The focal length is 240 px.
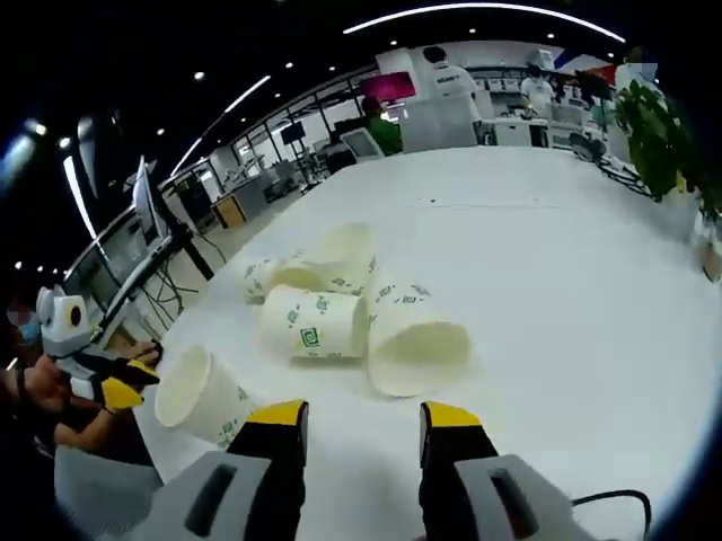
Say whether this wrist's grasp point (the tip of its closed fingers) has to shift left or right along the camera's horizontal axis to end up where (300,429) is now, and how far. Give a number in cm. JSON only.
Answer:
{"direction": "left", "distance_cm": 3.6}

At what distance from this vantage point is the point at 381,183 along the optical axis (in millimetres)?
627

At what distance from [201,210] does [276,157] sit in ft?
7.858

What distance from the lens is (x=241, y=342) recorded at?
0.946 feet

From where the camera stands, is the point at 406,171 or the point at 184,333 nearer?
the point at 184,333

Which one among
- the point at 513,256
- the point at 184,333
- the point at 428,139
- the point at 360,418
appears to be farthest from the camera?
the point at 428,139

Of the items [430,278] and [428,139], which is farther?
[428,139]

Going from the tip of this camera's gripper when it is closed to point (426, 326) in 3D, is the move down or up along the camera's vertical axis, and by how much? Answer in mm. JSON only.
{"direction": "up", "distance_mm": 33}

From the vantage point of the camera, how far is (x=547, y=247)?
0.770ft

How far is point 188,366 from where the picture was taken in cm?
14.7

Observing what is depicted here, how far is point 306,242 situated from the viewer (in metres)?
0.460

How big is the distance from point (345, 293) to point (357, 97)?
5.489 metres

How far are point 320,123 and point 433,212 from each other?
5.478m

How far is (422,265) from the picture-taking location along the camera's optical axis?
0.289 metres

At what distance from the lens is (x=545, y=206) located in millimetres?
303

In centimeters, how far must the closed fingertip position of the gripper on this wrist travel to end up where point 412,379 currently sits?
5.0

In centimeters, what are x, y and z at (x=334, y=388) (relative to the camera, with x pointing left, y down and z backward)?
(2.5, 9.0, -19.8)

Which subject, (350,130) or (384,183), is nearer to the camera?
(384,183)

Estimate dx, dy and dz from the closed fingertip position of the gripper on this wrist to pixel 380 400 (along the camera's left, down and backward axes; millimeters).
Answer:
(-3, 36, -48)

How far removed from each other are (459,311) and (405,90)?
2899 millimetres

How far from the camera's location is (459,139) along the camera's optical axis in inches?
42.10

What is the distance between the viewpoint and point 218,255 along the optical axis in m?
3.229

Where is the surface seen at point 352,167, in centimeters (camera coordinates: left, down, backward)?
(4.5, -54.9, -98.1)

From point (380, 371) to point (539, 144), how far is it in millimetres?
3002

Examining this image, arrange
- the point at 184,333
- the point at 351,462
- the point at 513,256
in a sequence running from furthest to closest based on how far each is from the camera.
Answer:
the point at 184,333 > the point at 513,256 > the point at 351,462

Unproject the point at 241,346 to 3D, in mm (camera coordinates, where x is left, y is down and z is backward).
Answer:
(161, 79, -282)

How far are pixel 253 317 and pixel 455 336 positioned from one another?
0.944 feet
